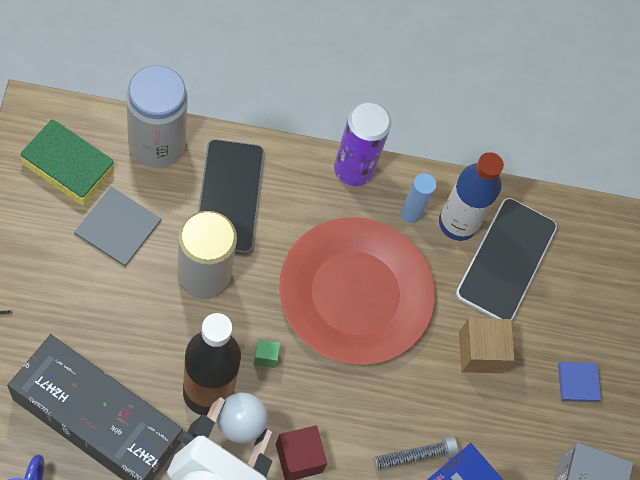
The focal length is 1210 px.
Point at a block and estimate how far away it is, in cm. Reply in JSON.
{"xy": [266, 353], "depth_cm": 142.8}
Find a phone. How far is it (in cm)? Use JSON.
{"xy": [506, 260], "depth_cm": 153.9}
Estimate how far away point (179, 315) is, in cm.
146.5
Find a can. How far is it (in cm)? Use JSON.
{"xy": [206, 254], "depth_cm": 136.9}
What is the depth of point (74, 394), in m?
1.348
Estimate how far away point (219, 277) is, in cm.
141.9
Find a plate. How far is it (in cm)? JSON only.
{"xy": [356, 290], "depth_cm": 150.2}
